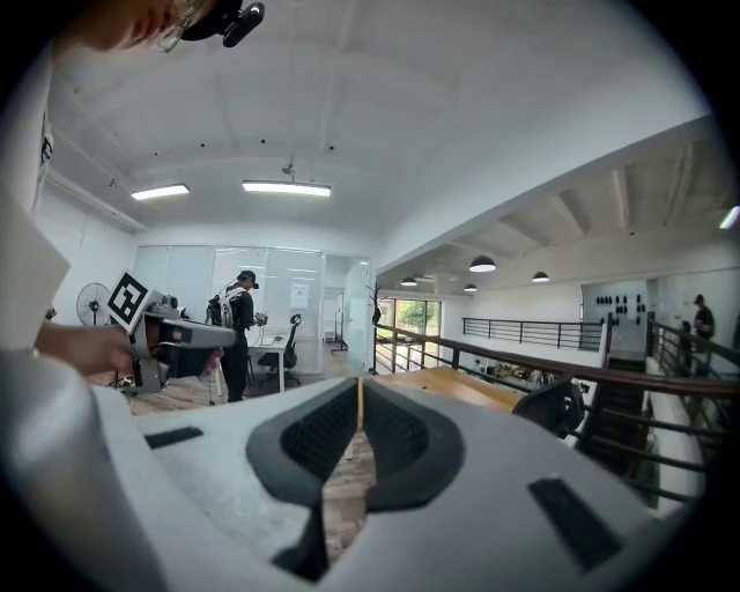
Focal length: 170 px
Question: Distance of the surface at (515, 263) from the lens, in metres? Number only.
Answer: 5.518

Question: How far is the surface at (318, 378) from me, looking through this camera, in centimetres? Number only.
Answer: 290.0

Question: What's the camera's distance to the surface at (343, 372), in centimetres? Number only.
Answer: 327.1

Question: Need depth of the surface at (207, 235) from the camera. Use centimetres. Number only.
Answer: 256.3

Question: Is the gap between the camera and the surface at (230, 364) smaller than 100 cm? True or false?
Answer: False.

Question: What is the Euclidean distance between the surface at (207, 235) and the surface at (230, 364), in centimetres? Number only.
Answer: 256.6

